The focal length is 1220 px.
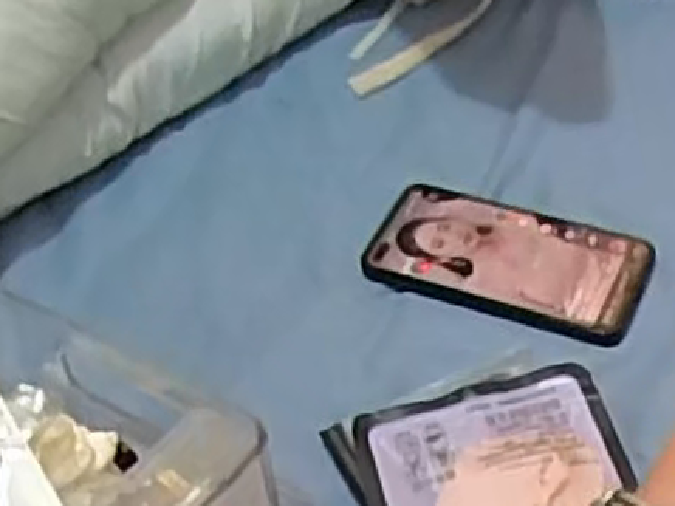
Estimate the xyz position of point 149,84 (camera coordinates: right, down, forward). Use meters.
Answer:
(-0.110, -0.100, 0.748)

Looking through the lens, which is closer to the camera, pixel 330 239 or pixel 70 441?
pixel 70 441

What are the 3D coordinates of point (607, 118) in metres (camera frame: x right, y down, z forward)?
(0.167, -0.084, 0.743)

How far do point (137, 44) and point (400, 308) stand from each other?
8.93 inches

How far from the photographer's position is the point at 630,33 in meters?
0.816

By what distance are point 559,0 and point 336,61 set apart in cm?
16.9

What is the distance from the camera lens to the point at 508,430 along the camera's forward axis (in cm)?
55.0

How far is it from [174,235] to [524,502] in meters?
0.268

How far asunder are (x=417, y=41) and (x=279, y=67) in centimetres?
9.8

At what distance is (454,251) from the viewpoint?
0.667 metres

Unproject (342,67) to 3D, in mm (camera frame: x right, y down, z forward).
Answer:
(5, -122, 812)

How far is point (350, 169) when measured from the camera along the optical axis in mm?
732

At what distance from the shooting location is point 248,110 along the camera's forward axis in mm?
774

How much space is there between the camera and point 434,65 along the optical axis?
79.8 centimetres

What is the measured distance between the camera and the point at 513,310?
0.631 m

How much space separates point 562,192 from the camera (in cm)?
68.4

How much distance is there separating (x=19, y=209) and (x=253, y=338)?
173mm

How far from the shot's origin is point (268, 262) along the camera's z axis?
0.681 metres

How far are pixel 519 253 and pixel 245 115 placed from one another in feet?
0.694
